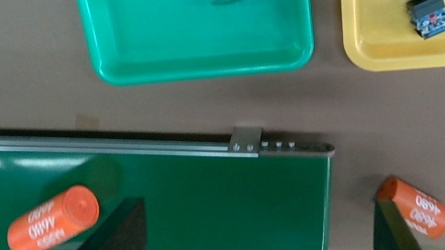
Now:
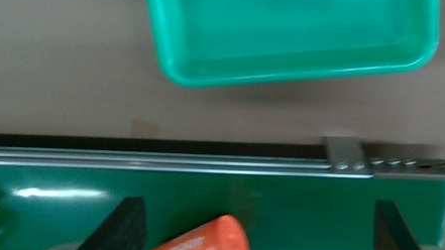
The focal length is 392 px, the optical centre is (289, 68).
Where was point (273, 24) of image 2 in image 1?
[186, 34]
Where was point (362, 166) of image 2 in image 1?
[252, 147]
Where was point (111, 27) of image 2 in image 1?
[56, 38]
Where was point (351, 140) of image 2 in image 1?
[256, 129]
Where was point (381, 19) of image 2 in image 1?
[272, 28]
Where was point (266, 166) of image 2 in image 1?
[176, 148]
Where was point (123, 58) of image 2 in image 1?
[66, 63]
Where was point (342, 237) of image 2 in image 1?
[241, 207]
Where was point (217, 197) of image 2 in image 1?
[137, 173]
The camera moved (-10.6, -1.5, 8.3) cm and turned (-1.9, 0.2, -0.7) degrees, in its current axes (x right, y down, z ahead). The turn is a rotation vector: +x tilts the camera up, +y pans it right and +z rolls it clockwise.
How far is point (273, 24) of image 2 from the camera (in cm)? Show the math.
In image 1: (186, 34)
Lens distortion: small
Without the rotation = (186, 34) rotated by (1.9, -0.2, 0.7) degrees = (185, 20)
Disparity in x = 185 − 273 = -88 px
Pixels from centre = 185 − 289 = -104 px
Depth = (focal length × move right − pixels from centre × move ahead) / disparity = (392 × (-10.6) − (-104) × 8.3) / (-88) = (-4155.2 − (-863.2)) / (-88) = -3292 / (-88) = 37.4 cm
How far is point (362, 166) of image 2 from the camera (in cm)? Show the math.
In image 1: (252, 147)
Lens distortion: small
Without the rotation = (252, 147) rotated by (1.9, -0.2, 0.7) degrees = (250, 133)
Disparity in x = 250 − 362 = -112 px
Pixels from centre = 250 − 289 = -39 px
Depth = (focal length × move right − pixels from centre × move ahead) / disparity = (392 × (-10.6) − (-39) × 8.3) / (-112) = (-4155.2 − (-323.7)) / (-112) = -3831.5 / (-112) = 34.2 cm
